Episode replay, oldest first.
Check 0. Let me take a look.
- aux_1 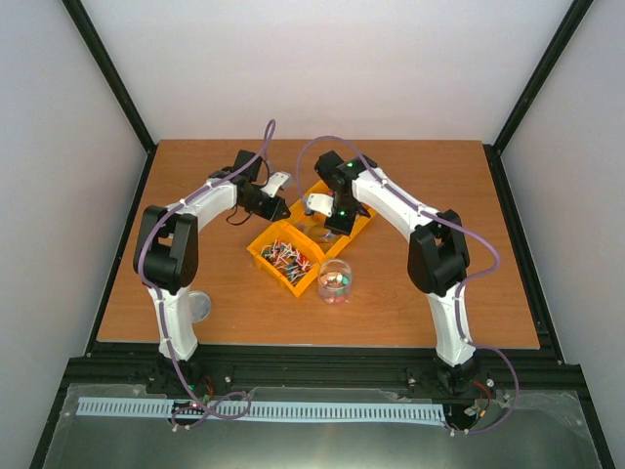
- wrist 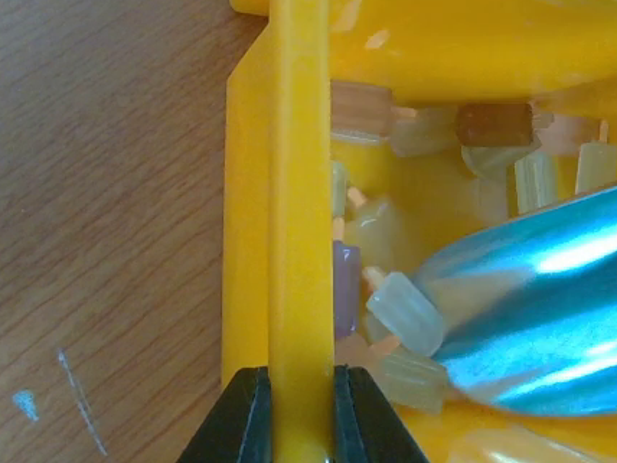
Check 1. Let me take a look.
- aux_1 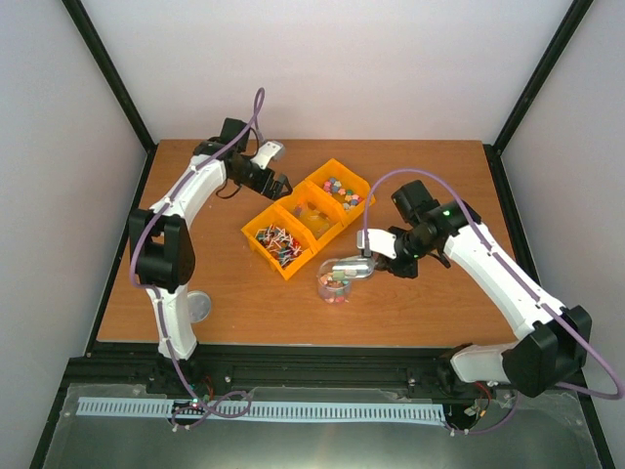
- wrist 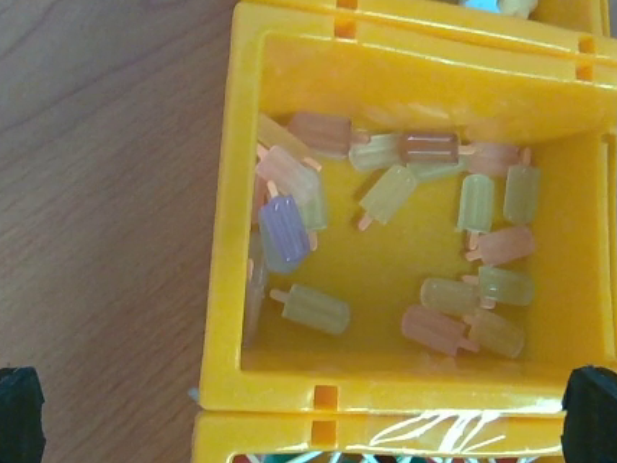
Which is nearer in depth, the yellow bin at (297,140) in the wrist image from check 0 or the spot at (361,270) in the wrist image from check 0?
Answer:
yellow bin at (297,140) in the wrist image from check 0
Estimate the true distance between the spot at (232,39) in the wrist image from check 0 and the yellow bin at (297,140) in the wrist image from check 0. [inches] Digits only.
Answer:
3.5
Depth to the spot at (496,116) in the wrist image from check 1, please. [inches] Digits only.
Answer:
9.0
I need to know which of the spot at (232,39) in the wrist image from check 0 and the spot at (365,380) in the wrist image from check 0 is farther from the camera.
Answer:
spot at (232,39) in the wrist image from check 0
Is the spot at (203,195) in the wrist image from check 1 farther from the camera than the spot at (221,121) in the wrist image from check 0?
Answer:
yes
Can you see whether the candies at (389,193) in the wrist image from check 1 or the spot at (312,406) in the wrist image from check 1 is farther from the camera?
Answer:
candies at (389,193) in the wrist image from check 1
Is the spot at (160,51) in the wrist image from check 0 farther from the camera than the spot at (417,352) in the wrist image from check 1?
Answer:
no
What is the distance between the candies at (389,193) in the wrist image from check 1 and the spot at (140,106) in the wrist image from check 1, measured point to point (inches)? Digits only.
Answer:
4.5
